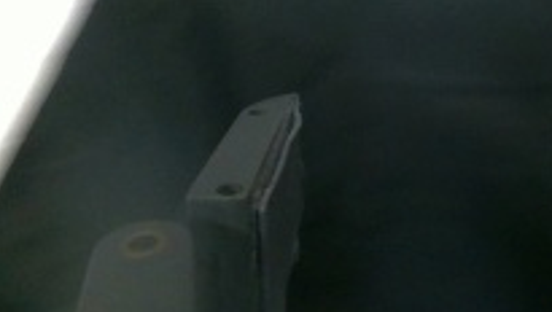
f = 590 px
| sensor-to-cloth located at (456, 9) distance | 15.7 centimetres |
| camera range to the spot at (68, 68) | 17.9 centimetres |
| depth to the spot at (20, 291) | 14.5 centimetres |
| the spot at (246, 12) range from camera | 17.2 centimetres |
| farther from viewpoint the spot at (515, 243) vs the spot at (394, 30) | the spot at (394, 30) |
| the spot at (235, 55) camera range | 16.6 centimetres |
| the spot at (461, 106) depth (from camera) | 13.6 centimetres |
